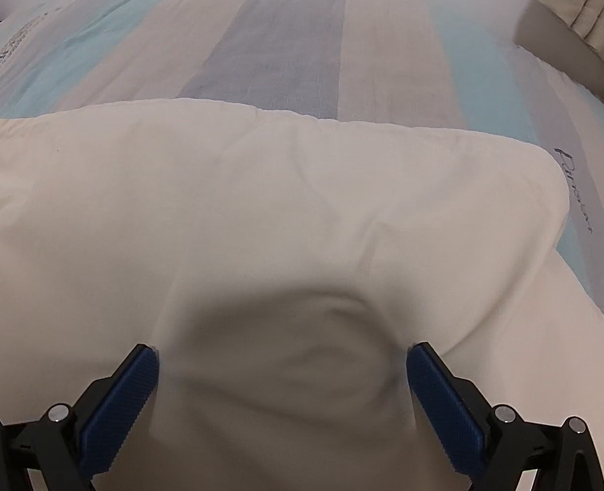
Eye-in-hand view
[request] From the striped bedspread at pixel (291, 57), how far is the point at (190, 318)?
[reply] 29.9 centimetres.
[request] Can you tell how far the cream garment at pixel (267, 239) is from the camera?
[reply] 14.0 centimetres.
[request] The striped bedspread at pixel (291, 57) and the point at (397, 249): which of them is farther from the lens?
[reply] The striped bedspread at pixel (291, 57).
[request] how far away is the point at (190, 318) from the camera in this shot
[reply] 12.5 centimetres.
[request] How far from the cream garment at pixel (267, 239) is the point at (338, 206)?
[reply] 3.9 centimetres.
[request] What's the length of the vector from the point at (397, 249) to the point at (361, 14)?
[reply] 42.1 centimetres.
